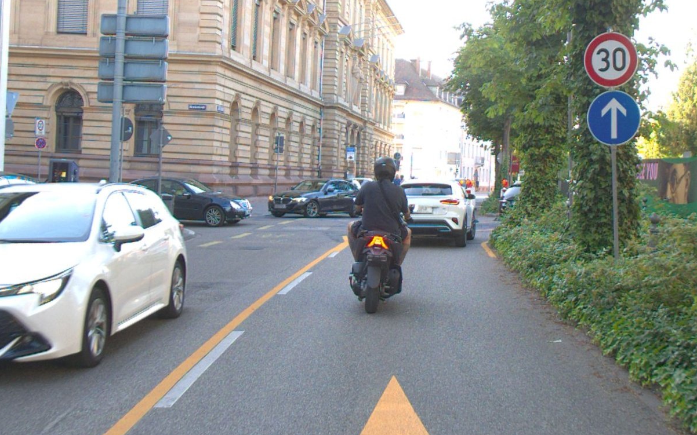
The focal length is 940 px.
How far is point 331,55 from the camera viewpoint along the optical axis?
5896 cm

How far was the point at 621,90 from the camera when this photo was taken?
12035mm

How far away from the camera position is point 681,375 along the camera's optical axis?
258 inches

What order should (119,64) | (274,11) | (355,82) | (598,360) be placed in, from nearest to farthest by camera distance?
(598,360) < (119,64) < (274,11) < (355,82)

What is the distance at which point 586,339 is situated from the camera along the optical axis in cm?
881

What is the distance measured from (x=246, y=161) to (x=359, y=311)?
105ft

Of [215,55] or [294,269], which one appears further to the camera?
[215,55]

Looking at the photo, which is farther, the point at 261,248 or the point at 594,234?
the point at 261,248

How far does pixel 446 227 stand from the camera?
66.5 ft

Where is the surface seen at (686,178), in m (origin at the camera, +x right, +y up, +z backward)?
(7.03, 0.78, -19.26)

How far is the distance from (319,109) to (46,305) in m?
51.4

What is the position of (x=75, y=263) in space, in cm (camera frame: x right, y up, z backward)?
(-220, -35, -765)

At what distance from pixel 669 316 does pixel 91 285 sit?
185 inches

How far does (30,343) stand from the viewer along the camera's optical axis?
7280 millimetres

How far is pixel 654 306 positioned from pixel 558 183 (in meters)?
12.5

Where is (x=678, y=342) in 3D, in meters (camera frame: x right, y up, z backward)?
(2.46, -0.89, -6.95)

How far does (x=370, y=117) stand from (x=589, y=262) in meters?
62.8

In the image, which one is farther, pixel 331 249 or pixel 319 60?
pixel 319 60

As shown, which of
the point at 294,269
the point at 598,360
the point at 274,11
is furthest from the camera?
the point at 274,11

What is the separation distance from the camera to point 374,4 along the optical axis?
240 ft

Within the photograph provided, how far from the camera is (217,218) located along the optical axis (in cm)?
2818

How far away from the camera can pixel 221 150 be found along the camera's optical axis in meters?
38.2

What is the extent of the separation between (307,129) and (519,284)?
42234 mm
